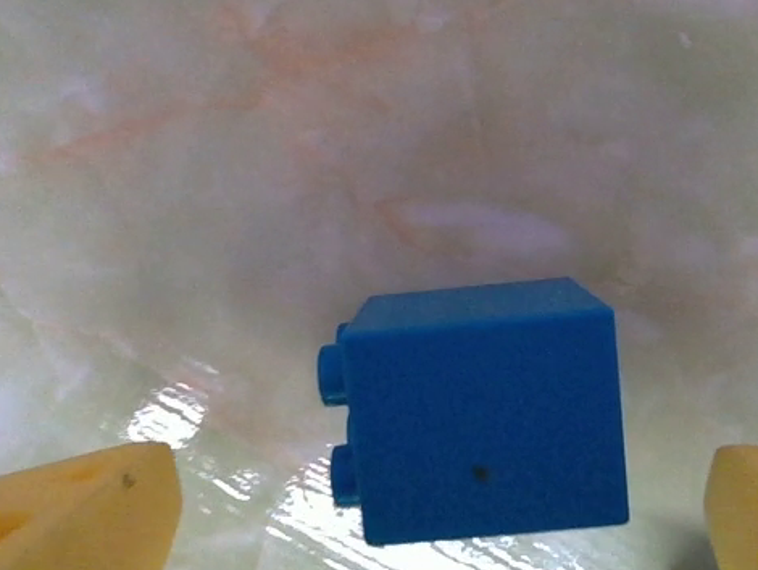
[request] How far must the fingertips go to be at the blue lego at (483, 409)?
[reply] about 11 millimeters
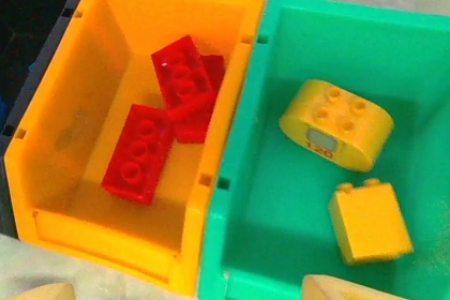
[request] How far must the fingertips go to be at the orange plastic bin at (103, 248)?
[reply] about 167 millimeters
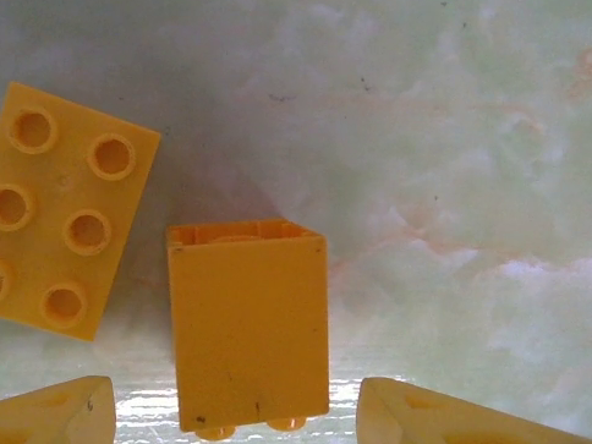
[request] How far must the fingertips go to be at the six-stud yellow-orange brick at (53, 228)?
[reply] about 47 millimeters
